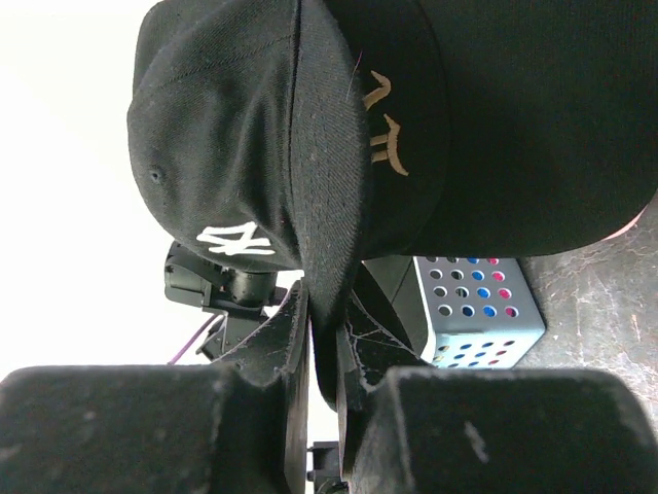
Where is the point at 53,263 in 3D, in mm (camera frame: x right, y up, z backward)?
(-546, -31, -789)

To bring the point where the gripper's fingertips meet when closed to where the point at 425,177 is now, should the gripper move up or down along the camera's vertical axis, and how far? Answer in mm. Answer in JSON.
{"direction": "up", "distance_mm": 45}

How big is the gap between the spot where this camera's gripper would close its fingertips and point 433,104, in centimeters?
8.3

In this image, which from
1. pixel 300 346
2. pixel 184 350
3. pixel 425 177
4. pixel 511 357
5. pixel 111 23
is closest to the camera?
pixel 300 346

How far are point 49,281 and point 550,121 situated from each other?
0.91m

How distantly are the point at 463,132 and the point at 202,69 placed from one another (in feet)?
0.33

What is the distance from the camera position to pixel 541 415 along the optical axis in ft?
0.10

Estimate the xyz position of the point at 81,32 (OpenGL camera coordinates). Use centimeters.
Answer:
(-43.5, 38.0, -69.9)

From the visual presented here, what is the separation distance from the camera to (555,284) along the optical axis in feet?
0.85

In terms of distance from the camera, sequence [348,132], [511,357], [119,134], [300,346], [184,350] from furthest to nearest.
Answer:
[119,134]
[184,350]
[511,357]
[348,132]
[300,346]

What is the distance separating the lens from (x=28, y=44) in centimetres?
68.9

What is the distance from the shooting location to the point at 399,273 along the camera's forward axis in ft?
1.19

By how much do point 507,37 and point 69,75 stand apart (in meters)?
0.83

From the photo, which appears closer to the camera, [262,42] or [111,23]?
[262,42]

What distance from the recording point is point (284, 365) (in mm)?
75

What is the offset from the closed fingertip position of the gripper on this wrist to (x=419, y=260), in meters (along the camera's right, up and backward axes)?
(0.068, 0.008, -0.142)

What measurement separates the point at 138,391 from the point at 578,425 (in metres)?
0.04

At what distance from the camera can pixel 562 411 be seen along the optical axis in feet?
0.11

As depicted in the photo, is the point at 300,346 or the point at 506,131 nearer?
the point at 300,346

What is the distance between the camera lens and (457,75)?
154 mm

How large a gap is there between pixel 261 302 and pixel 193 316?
0.46 metres

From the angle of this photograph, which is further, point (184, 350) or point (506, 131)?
point (184, 350)

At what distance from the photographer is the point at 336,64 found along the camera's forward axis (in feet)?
0.37

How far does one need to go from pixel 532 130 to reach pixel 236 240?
131 mm

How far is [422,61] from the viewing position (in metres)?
0.15

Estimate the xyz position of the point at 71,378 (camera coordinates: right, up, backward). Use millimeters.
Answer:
(-22, -11, -34)

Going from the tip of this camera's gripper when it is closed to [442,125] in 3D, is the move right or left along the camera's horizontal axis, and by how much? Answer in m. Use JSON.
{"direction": "right", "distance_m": 0.046}
